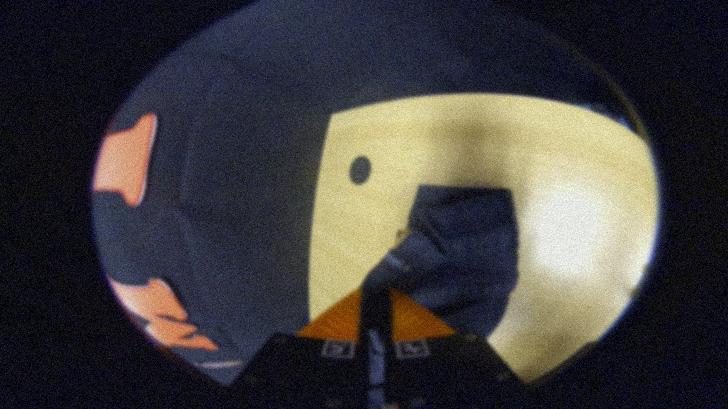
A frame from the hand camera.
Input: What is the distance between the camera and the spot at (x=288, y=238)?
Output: The depth is 41.1 cm.
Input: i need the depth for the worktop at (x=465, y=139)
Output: Around 20.7 cm.
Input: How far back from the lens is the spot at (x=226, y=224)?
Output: Estimated at 30.1 cm.
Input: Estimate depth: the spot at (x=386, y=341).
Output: Looks like 6.8 cm.
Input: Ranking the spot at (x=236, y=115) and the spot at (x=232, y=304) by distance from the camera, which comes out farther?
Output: The spot at (x=232, y=304), it's more distant.
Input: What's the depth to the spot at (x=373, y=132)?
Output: About 32.1 cm.
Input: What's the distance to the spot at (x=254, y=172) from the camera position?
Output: It's roughly 32.9 cm from the lens.
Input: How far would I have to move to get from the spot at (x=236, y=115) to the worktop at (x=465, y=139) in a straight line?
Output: The distance is about 39.0 cm.
